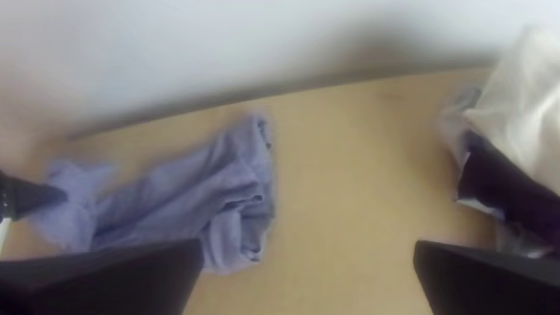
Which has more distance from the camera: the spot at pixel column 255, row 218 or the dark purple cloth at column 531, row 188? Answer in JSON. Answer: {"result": "spot at pixel column 255, row 218"}
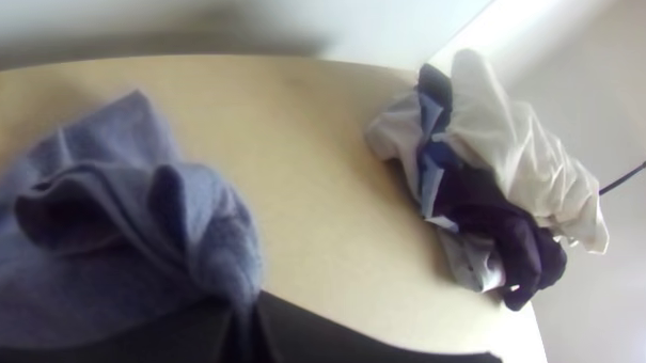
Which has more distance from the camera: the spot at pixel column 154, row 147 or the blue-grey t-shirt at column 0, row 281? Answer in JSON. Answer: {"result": "spot at pixel column 154, row 147"}
